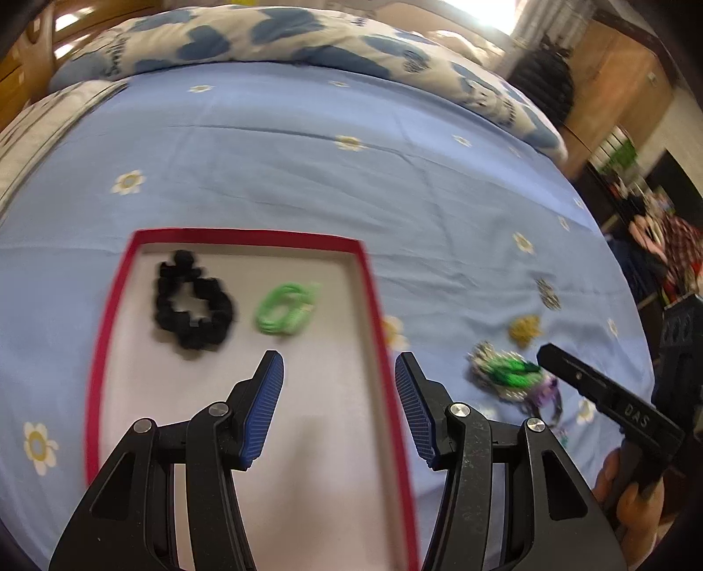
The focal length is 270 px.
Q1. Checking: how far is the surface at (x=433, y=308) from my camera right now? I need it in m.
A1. Roughly 0.257 meters

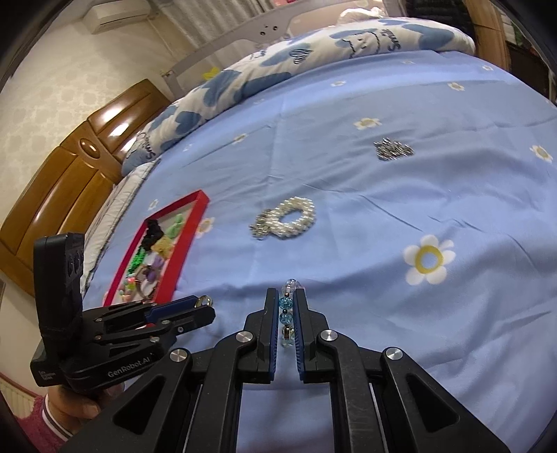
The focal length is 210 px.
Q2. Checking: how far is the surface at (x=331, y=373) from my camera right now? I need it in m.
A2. Roughly 0.062 meters

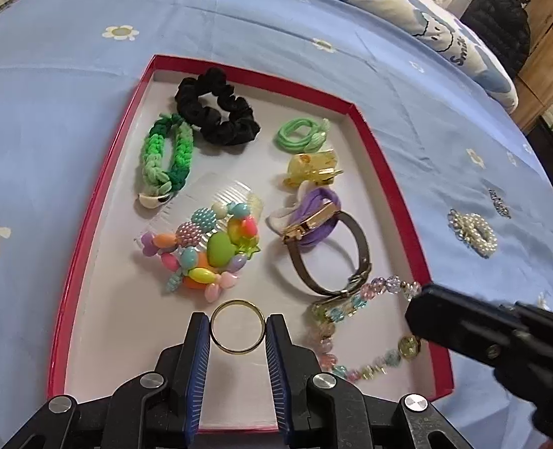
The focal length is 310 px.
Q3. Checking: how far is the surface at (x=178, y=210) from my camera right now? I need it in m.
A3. Roughly 0.179 meters

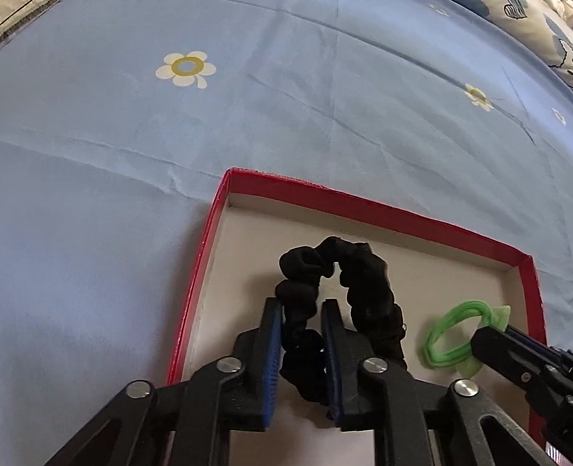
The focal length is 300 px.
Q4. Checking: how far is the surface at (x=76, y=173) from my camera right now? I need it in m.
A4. Roughly 0.142 meters

